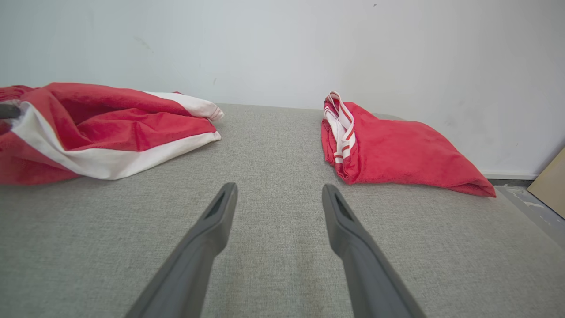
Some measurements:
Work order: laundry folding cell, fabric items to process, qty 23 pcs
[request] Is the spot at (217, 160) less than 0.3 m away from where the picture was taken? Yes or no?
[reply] Yes
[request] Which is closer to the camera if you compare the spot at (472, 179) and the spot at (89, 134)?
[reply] The spot at (89, 134)
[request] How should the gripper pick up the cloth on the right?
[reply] Pinch a raised fold of the fabric and lift slowly so it doesn't slip out or drag.
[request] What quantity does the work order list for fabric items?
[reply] 23 pcs
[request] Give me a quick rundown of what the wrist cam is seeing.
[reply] Two crumpled pieces of fabric lie on a grey textured surface, one on each side, with a pale wall behind. Two dark gripper fingers reach in from the bottom edge, and nothing is held between them.
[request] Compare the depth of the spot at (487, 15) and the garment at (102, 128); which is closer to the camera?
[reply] The garment at (102, 128)
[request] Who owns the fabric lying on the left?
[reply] Can't tell, nothing in the photo shows who it belongs to.
